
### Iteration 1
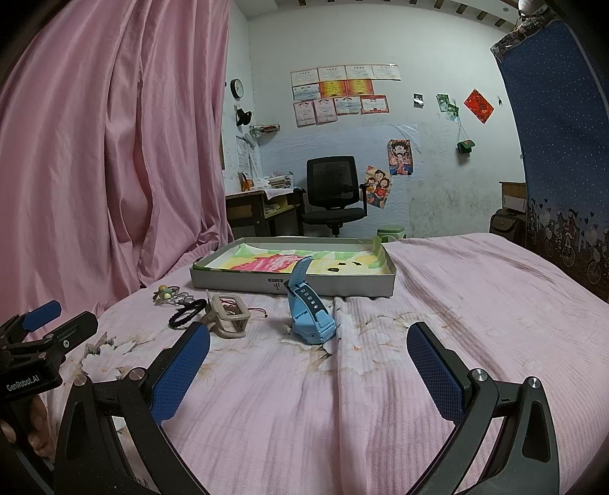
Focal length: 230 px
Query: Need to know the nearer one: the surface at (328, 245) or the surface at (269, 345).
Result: the surface at (269, 345)
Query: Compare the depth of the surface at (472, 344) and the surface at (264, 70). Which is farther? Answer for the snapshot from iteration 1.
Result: the surface at (264, 70)
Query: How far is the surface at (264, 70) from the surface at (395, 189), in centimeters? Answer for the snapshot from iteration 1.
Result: approximately 192.8 centimetres

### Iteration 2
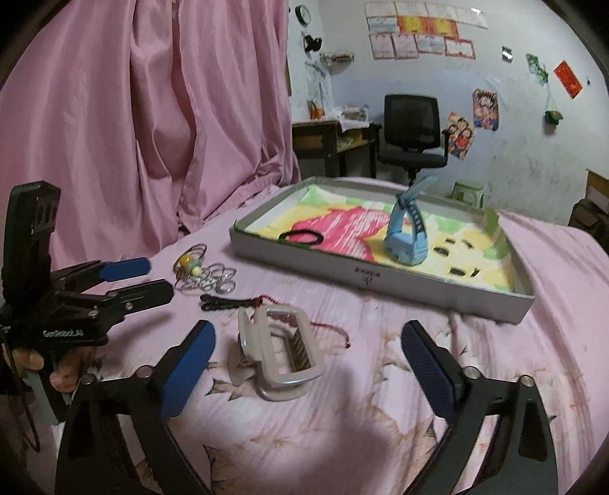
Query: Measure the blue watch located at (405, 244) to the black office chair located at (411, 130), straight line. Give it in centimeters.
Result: approximately 172.6 centimetres
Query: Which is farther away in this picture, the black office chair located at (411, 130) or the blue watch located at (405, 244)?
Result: the black office chair
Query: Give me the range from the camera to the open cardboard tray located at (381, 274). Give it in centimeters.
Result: approximately 19.8 centimetres

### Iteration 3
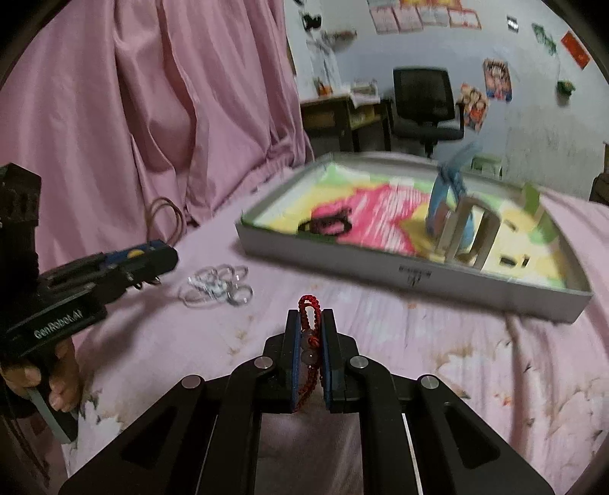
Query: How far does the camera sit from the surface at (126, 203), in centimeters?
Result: approximately 37.7 centimetres
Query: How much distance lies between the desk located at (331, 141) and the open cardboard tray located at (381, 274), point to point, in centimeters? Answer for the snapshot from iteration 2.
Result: approximately 91.2 centimetres
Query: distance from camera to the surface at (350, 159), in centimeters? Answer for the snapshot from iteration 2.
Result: approximately 201.6 centimetres
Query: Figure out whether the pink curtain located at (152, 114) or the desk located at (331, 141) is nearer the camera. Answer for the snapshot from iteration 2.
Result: the pink curtain
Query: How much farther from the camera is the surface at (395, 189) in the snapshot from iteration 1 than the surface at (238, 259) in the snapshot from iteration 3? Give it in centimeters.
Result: 188.4 centimetres
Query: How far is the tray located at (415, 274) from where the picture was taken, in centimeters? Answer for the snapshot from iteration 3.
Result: approximately 15.0 centimetres
